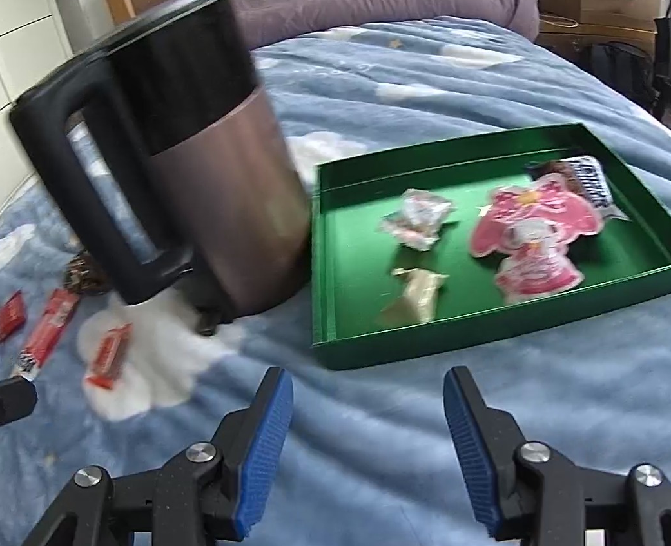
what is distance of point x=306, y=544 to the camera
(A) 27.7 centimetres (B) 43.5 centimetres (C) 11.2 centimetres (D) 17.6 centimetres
(D)

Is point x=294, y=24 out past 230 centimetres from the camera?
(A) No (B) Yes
(A)

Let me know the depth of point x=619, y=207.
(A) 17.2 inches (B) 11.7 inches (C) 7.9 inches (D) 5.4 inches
(B)

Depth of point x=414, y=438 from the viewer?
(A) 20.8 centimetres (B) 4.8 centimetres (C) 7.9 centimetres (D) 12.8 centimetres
(A)

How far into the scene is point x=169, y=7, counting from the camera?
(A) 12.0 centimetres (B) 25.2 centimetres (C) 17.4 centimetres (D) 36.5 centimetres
(C)

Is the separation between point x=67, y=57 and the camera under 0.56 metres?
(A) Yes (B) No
(B)

